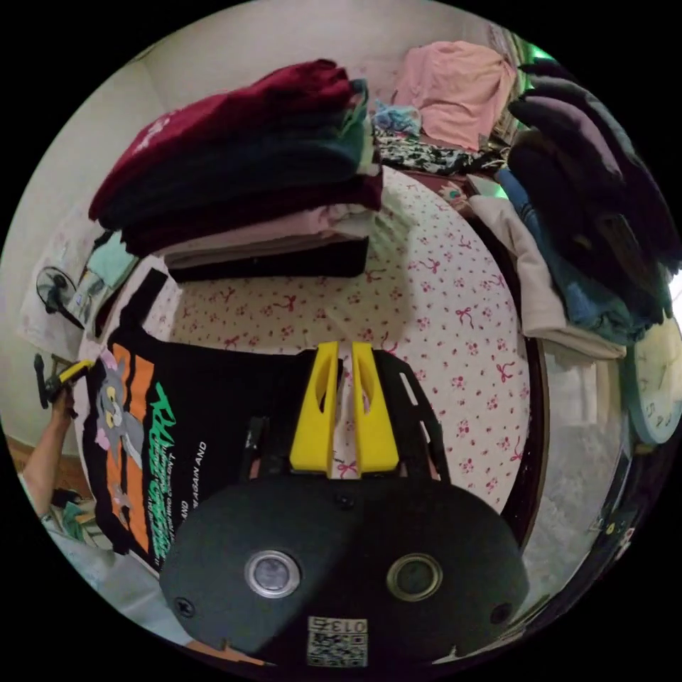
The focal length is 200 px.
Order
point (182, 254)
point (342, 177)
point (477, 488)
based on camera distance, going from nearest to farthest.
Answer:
point (342, 177), point (477, 488), point (182, 254)

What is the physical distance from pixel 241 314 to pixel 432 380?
0.253m

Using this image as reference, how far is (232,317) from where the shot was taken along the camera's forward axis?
0.252 metres

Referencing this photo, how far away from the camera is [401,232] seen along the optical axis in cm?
27.1

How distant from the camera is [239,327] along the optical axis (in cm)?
24.6

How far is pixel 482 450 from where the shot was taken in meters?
0.166

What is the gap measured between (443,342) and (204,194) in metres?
0.283

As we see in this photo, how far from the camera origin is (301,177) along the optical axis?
112 mm

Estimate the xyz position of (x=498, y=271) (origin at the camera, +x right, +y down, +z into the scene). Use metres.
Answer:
(0.242, -0.115, 0.234)

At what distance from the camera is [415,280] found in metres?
0.240

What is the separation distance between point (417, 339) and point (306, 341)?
0.127m

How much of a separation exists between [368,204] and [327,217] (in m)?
0.040

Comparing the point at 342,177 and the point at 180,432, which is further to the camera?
the point at 180,432

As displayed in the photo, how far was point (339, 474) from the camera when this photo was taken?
0.591 ft

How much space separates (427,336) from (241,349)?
0.225 m

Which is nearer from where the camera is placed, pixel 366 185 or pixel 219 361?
pixel 366 185

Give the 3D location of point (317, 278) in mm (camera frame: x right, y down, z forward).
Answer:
(-29, -90, 256)

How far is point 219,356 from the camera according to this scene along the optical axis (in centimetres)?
23.3

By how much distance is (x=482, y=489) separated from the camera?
151 mm

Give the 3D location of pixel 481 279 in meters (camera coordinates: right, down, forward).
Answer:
(0.200, -0.094, 0.232)

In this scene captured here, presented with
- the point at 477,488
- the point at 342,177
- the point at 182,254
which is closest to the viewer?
the point at 342,177

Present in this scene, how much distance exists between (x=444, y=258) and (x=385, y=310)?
12.7 cm
